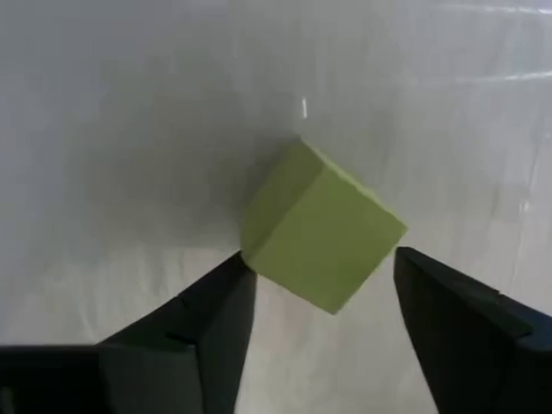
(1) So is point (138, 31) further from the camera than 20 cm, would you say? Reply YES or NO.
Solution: NO
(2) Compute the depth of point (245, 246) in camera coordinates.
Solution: Roughly 9.9 cm
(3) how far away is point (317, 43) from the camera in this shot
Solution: Roughly 10.3 cm
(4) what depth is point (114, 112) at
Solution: Roughly 10.3 cm
